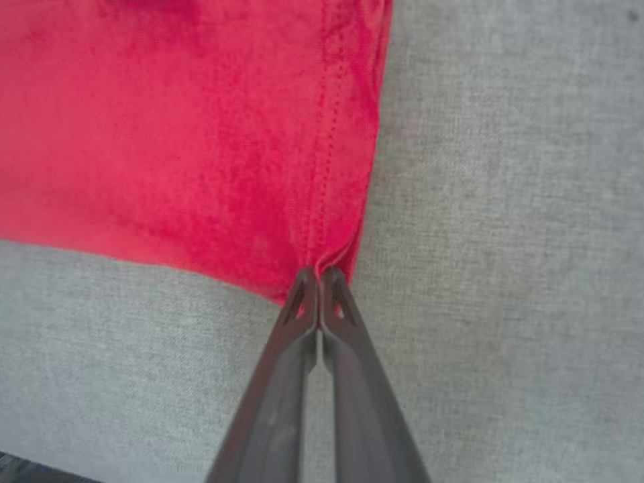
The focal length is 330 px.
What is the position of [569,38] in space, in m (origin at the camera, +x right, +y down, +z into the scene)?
(0.070, -0.058, 0.089)

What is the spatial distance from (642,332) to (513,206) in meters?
0.053

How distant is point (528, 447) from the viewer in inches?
3.92

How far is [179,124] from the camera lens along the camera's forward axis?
0.105m

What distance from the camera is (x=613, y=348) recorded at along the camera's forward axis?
0.304 feet

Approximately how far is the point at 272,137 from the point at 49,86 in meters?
0.081

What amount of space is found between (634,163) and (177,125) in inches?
5.36

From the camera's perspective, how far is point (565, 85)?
0.089 meters

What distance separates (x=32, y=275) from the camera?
12.3cm

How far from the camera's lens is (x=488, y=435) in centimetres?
10.1

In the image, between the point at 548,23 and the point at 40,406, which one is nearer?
the point at 548,23

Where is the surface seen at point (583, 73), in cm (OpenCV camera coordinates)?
(7.4, -4.8, 8.8)

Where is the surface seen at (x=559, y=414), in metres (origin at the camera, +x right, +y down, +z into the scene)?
(0.073, 0.053, 0.097)

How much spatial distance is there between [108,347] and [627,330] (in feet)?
0.558

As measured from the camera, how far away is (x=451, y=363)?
100 millimetres

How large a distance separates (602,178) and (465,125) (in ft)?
0.136

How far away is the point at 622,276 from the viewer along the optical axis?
0.090m

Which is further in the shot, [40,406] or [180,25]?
[40,406]

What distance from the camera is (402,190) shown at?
0.097 meters

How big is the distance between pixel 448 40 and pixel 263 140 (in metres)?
0.061
